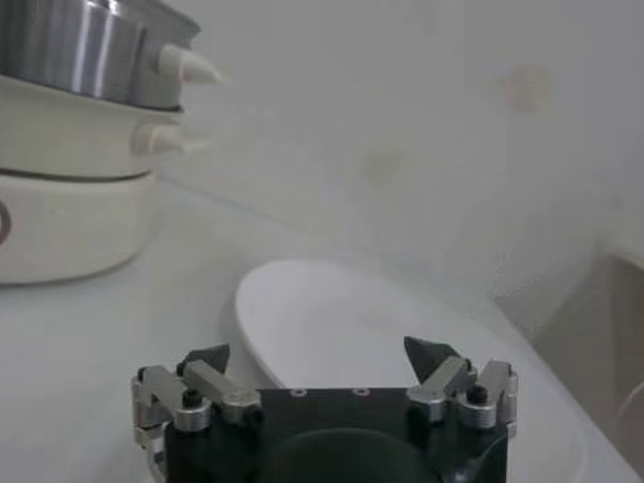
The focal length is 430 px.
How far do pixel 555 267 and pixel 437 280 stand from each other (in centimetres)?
19.1

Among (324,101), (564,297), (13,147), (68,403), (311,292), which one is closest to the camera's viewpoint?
(68,403)

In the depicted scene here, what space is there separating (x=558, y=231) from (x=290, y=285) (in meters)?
0.49

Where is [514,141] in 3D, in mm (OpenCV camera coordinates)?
(291, -151, 670)

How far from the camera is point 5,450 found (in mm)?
196

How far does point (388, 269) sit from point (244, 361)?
1.288 ft

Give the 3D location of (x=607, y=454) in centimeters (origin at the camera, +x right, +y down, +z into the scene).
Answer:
(25.5, 19.0, 39.2)

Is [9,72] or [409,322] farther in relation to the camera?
[409,322]

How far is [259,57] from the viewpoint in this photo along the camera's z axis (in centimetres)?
65.5

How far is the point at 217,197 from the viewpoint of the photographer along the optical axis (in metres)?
0.70

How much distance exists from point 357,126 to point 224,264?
320 mm

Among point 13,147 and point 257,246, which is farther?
point 257,246

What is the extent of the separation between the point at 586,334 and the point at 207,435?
2.558 ft

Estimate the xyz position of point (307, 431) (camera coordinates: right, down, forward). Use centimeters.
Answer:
(-0.5, 6.1, 13.8)

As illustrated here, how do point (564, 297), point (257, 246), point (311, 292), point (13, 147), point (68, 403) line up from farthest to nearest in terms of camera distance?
point (564, 297) > point (257, 246) > point (311, 292) > point (13, 147) > point (68, 403)

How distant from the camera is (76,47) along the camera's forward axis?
26.5cm

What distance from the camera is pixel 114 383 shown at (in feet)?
0.85

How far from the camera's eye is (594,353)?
2.464ft

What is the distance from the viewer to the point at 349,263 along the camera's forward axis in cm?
64.1

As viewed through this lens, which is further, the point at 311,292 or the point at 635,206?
the point at 635,206

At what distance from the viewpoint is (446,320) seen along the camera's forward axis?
0.50 m

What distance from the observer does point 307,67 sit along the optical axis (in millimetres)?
654

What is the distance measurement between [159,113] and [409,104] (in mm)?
431
